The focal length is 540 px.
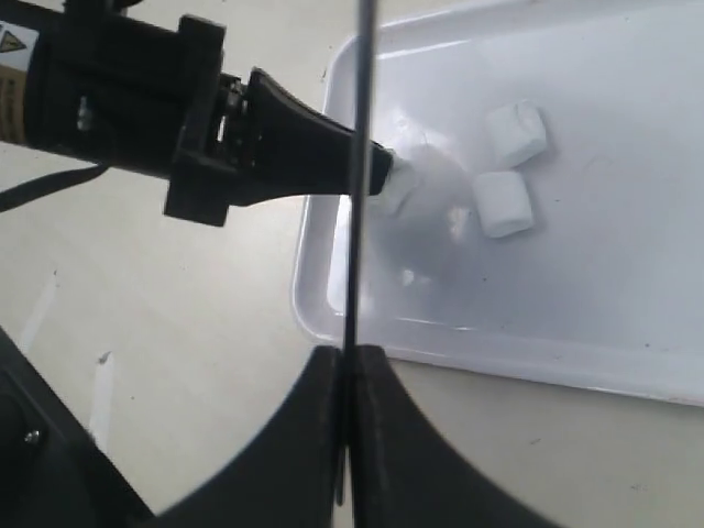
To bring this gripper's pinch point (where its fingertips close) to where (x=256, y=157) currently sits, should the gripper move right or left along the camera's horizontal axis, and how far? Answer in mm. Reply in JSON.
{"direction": "left", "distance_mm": 33}

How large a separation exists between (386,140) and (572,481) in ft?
0.641

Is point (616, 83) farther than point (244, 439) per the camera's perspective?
No

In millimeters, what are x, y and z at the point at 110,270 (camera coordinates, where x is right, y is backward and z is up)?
(-187, -426, -24)

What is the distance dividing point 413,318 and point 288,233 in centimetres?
10.3

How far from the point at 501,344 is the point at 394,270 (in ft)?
0.228

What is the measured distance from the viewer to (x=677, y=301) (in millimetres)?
220

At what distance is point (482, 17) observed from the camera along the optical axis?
302 millimetres

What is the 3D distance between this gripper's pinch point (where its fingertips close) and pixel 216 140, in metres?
0.107

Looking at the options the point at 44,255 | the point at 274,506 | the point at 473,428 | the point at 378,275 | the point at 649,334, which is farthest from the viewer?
the point at 44,255

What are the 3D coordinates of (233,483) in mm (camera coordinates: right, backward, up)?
(-14, -68, -30)

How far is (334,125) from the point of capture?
0.681ft

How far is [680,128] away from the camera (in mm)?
236

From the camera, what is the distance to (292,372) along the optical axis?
31.1cm

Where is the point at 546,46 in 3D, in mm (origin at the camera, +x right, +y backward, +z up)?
(100, -279, 98)

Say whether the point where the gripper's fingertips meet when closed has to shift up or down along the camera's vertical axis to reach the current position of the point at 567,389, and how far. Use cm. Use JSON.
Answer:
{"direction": "down", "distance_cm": 3.3}

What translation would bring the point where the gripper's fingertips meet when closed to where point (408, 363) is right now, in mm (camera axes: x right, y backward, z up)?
(30, -154, -31)

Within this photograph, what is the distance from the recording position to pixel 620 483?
0.707 ft

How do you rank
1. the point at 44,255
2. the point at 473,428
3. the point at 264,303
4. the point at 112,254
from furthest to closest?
the point at 44,255, the point at 112,254, the point at 264,303, the point at 473,428

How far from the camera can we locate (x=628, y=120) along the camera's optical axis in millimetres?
248

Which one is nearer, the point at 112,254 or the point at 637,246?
the point at 637,246

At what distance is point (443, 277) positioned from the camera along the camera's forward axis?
275mm

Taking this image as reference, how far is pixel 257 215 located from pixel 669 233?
233 mm

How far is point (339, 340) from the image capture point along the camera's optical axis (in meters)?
0.294

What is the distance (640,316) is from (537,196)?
0.070m

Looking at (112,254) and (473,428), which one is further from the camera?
(112,254)

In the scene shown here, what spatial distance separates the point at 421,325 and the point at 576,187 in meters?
0.099
